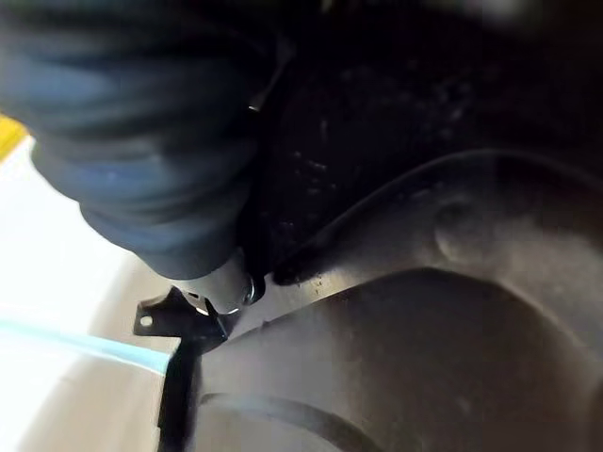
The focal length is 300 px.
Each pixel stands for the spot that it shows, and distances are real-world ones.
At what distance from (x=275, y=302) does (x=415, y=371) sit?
0.05 metres

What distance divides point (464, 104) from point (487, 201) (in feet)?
0.08

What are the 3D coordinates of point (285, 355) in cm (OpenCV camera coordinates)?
(-0.1, 4.3, 11.1)

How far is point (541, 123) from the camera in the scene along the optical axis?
6.2 cm

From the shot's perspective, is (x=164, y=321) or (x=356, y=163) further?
(x=164, y=321)

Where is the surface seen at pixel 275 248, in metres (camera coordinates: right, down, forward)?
(-0.004, 0.003, 0.103)

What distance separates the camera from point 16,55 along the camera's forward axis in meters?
0.05

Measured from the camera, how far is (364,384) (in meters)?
0.09

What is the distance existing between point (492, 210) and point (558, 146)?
17 mm

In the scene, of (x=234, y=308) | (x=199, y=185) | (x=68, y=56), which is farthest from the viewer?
(x=234, y=308)

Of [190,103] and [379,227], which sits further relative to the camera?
[379,227]

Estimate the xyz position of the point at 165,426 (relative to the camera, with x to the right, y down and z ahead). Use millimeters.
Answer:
(-68, 103, 165)

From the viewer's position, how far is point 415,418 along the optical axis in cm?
8.2

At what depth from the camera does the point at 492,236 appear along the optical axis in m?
0.07

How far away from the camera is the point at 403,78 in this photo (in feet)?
0.22

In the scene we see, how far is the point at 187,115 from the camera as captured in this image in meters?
0.06

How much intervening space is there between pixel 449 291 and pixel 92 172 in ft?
0.30

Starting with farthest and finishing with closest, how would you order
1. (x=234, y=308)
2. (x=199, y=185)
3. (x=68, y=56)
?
(x=234, y=308)
(x=199, y=185)
(x=68, y=56)

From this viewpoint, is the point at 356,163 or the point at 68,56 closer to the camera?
the point at 68,56

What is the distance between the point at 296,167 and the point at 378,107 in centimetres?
2.6

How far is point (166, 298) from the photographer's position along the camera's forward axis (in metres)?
0.14

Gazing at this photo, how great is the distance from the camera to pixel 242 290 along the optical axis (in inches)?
4.46
